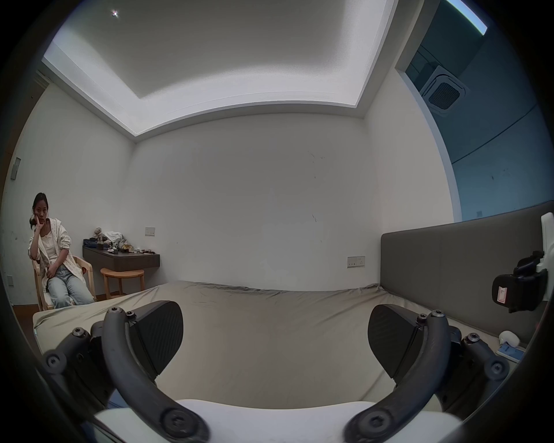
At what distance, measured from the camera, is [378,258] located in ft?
4.443

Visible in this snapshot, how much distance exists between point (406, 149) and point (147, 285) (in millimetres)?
2930

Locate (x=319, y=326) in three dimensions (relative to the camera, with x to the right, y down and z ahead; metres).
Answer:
(0.216, 0.535, 0.717)

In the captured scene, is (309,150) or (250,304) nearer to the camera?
(250,304)

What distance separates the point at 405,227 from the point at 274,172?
4.113ft

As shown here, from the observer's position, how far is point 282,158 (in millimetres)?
1542

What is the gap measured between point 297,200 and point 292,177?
0.761 feet

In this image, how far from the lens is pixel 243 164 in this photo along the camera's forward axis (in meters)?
1.561

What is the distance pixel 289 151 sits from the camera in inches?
60.99

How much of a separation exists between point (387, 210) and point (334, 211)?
52.3cm

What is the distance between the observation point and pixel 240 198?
1.515m

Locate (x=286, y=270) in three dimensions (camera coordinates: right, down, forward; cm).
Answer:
(7.8, 42.3, 140.6)

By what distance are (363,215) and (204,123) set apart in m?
2.098

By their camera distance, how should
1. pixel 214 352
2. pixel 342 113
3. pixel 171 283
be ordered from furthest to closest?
pixel 342 113 → pixel 171 283 → pixel 214 352

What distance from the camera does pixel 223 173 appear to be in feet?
5.130

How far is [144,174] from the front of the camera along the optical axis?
166.0 cm

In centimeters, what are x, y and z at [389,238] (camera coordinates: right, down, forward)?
(95.2, 13.3, 117.9)

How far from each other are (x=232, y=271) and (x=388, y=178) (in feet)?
5.539

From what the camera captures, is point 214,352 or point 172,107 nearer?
point 214,352

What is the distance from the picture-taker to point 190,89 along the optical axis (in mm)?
1364

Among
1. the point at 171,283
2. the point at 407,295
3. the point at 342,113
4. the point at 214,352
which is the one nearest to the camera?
the point at 214,352

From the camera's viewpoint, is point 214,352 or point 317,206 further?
point 317,206

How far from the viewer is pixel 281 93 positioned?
1488mm
